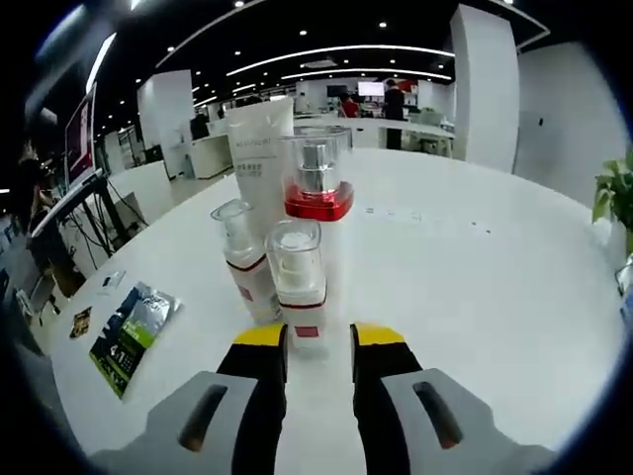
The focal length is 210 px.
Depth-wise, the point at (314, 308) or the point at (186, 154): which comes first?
The point at (314, 308).
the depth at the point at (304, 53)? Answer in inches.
146.4 inches.
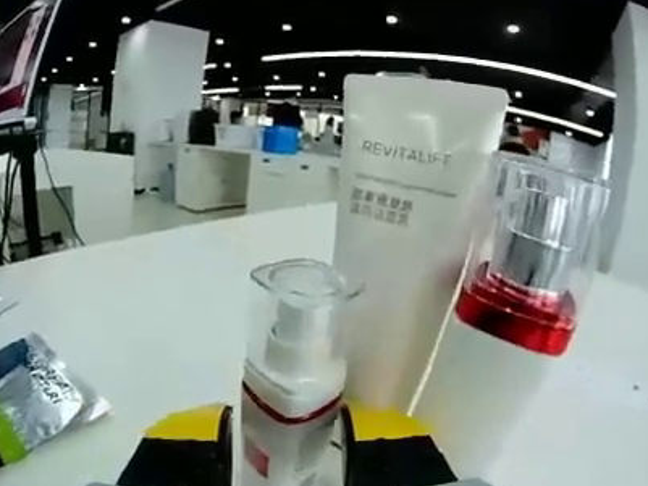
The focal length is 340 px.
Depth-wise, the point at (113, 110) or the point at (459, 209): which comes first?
The point at (459, 209).
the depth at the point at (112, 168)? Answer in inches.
64.2 inches.
